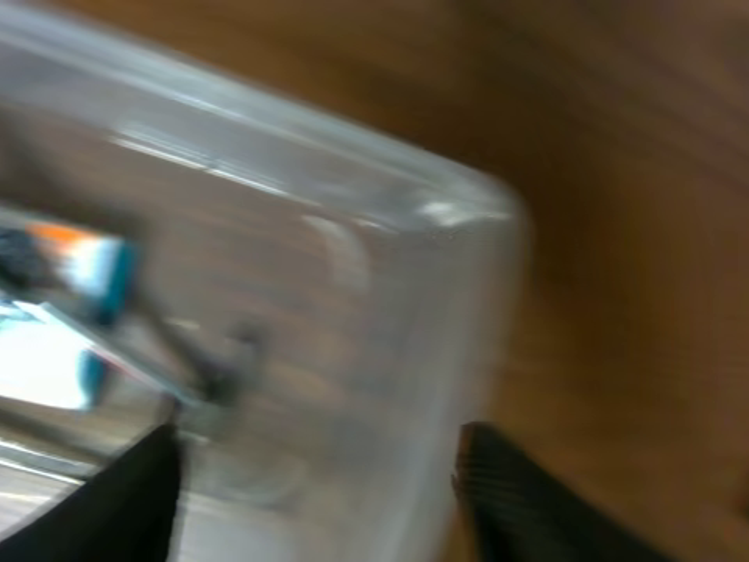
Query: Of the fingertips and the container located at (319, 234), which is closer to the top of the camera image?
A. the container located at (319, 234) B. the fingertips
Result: A. the container located at (319, 234)
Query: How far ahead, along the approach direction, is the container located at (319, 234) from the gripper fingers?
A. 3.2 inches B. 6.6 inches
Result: B. 6.6 inches
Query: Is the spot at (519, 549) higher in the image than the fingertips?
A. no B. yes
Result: A. no
